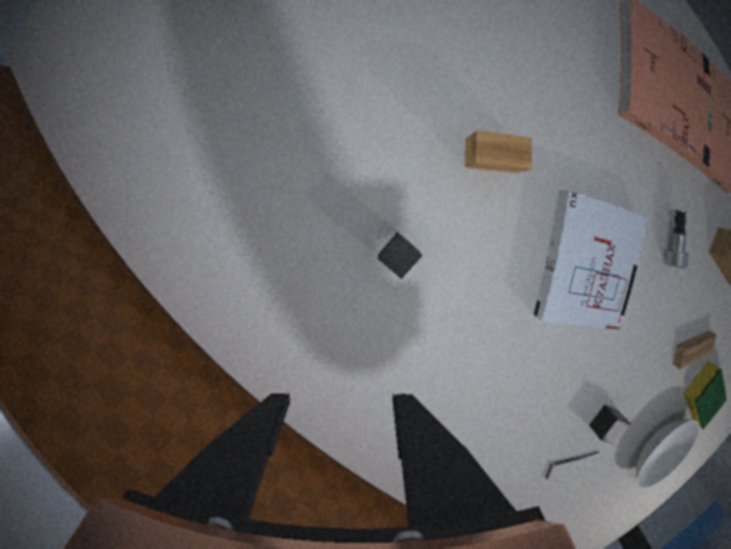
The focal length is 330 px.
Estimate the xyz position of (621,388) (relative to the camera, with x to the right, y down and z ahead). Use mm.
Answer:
(334, 148, 314)

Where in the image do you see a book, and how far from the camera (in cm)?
[667,97], 21.1 cm

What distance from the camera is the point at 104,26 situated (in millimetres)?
245

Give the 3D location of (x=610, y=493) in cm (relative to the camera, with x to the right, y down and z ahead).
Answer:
(43.1, 38.6, 36.4)

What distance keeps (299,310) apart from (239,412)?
14.7cm

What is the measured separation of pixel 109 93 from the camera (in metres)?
0.269

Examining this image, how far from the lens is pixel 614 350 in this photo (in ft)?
0.994

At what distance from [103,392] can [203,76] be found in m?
0.320

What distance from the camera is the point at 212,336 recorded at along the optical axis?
0.328m

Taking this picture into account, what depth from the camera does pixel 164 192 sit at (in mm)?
294

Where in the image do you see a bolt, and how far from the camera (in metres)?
[677,243], 0.249 metres

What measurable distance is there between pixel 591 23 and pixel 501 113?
0.593 feet

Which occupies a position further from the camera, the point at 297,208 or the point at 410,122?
the point at 297,208

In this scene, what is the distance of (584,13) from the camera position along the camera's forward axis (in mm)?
217

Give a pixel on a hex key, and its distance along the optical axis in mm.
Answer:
(568,461), 338 mm

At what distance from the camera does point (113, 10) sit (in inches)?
9.40

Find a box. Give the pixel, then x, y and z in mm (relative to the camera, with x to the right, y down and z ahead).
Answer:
[590,262], at (217, -12, 263)

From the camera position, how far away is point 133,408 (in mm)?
227

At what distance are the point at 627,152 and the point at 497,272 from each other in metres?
0.205

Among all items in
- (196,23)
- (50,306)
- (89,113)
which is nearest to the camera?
(50,306)

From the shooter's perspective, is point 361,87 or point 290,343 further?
point 290,343

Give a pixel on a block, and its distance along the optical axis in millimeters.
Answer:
(399,255), 268 millimeters
